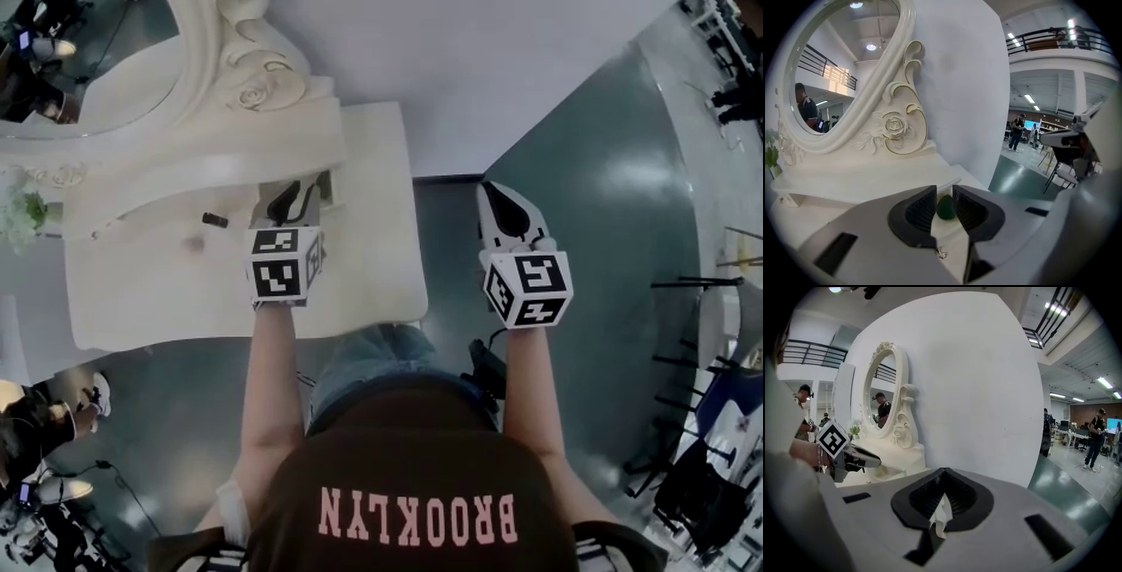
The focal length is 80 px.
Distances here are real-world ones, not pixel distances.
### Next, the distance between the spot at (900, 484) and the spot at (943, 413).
The 3D distance between the spot at (900, 484) and the spot at (943, 413) comes to 33.4 cm.

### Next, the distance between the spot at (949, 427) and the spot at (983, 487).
The 3D distance between the spot at (949, 427) and the spot at (983, 487) comes to 31.4 cm.

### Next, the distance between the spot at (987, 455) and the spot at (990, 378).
The 3D distance between the spot at (987, 455) and the spot at (990, 378) comes to 31.8 cm.

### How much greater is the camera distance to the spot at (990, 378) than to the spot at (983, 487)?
The range offset of the spot at (990, 378) beyond the spot at (983, 487) is 22.9 cm.

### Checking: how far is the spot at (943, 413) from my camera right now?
In camera coordinates, the spot at (943, 413) has a depth of 37.6 cm.

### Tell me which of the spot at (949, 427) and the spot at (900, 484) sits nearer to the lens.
For the spot at (949, 427) versus the spot at (900, 484), closer to the camera is the spot at (900, 484).

